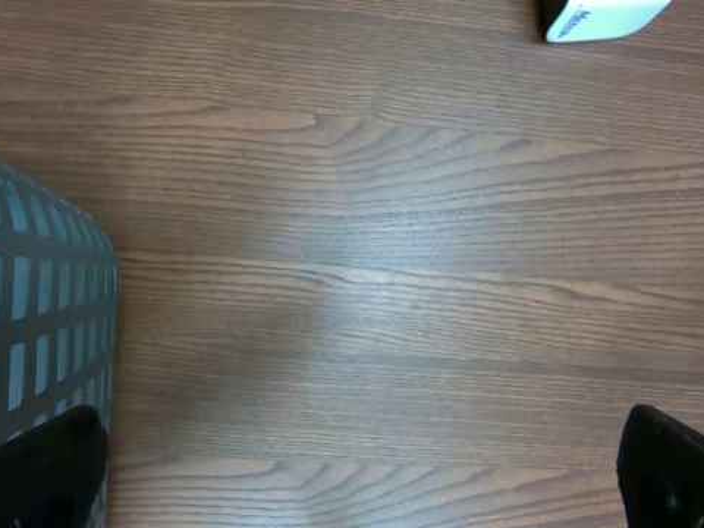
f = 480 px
depth of pixel 216,395 (cm): 38.1
distance pixel 201,185 to pixel 216,395 (cm): 17.0
distance from camera to pixel 376,503 (cm): 39.6
pixel 44,151 camera range (cm): 36.8
